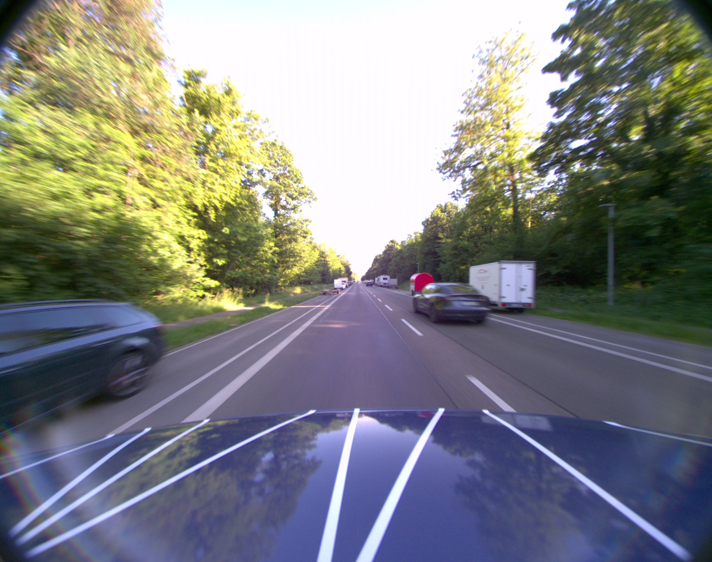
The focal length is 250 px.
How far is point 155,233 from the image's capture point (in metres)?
12.8

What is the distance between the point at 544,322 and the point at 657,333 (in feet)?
9.69

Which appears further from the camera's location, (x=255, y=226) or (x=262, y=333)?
(x=255, y=226)

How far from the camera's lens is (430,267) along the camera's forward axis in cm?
5126

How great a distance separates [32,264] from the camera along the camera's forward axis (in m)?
7.15

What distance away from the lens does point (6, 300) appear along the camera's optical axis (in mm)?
6612

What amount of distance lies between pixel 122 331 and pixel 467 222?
40.3 m

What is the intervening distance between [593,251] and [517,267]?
7575 mm

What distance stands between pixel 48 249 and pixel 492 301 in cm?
1300

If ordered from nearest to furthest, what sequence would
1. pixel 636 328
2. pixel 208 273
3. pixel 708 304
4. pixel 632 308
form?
pixel 636 328
pixel 708 304
pixel 632 308
pixel 208 273

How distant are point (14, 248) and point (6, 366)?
788 cm

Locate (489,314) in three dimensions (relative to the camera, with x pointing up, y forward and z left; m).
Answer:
(-0.76, 6.29, -3.33)

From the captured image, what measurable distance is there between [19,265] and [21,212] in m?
1.49

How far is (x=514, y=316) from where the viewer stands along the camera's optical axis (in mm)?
6418

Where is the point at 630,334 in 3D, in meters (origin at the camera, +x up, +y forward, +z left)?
(-1.54, 7.62, -8.32)

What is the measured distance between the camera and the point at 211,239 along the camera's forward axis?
19.1 metres

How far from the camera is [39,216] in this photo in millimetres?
7485

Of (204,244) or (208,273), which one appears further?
(208,273)

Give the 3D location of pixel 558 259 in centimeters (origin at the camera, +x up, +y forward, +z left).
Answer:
(165, 1698, -1368)

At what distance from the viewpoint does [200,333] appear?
881cm

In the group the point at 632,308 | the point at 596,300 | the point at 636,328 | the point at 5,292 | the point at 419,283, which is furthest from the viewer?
the point at 419,283

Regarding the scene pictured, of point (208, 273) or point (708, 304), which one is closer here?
point (708, 304)

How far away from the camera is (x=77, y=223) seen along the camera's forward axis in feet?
29.5
